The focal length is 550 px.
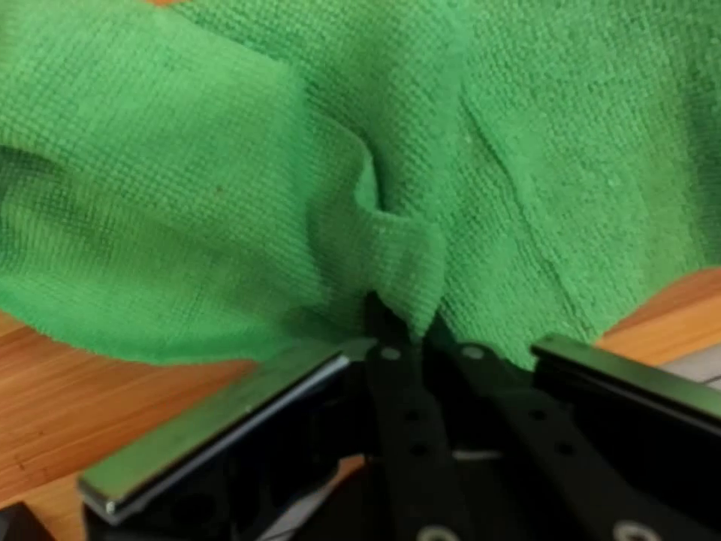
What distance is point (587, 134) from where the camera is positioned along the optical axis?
0.540ft

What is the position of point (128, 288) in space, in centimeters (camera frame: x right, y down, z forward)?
(-7.2, 0.6, 16.6)

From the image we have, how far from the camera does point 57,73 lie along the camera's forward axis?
13.2cm

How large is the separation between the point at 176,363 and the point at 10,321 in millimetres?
57

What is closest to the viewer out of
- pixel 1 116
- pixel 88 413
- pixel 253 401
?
pixel 253 401

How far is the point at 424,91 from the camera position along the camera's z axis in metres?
0.146

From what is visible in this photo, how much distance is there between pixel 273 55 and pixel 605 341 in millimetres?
142

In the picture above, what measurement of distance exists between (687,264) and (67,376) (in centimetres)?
20.7

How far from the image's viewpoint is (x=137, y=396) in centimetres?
18.8

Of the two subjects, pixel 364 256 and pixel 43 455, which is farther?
pixel 43 455

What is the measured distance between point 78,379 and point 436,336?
12.5 centimetres

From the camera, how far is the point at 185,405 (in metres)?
0.192

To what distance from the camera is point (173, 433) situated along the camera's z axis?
0.097 m

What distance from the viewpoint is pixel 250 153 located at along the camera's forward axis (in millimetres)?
150

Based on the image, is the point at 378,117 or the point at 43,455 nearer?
the point at 378,117

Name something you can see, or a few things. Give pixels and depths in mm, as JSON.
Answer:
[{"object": "towel", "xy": [194, 203], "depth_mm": 150}]

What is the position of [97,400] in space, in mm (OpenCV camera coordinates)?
(-93, 46, 187)

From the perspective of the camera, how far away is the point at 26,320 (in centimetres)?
16.4
